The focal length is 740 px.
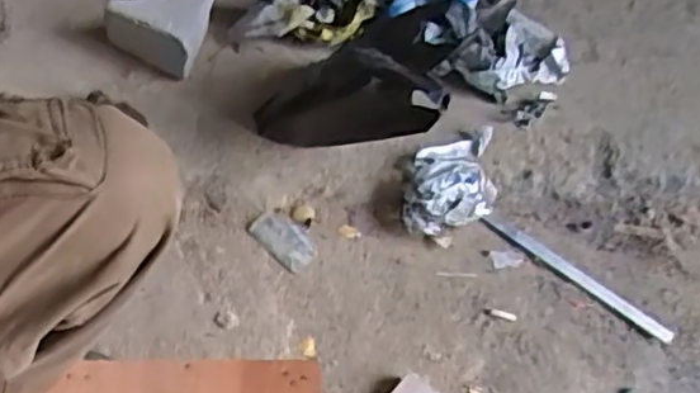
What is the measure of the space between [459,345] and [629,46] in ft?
1.97

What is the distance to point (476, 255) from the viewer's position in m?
0.95

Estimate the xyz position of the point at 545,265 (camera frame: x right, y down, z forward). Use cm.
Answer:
(24.6, 9.0, 96.6)

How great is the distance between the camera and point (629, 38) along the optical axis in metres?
1.22

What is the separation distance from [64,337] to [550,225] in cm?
72.2

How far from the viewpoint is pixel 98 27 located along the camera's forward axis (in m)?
1.02

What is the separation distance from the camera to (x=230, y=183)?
0.93 meters

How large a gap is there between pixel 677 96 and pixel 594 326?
0.43 m

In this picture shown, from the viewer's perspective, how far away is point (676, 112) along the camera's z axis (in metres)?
1.14

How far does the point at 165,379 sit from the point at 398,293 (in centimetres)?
40.3

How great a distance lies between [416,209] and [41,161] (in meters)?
0.62

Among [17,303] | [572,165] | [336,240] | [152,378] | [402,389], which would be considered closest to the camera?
[17,303]

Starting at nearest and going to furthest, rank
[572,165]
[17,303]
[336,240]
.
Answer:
[17,303] < [336,240] < [572,165]

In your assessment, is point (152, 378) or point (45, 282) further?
point (152, 378)

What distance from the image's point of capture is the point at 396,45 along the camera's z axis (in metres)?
0.93

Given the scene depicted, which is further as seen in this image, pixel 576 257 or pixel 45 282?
pixel 576 257

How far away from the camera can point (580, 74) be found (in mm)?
1150

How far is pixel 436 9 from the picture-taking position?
0.89 m

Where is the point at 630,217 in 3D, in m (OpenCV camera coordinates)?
(0.372, 0.031, 1.035)

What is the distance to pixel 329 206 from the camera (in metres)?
0.96

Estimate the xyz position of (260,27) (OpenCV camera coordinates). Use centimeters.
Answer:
(-12.9, -23.9, 106.2)

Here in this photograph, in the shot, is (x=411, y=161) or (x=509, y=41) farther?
(x=509, y=41)

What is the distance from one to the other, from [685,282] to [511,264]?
0.736ft
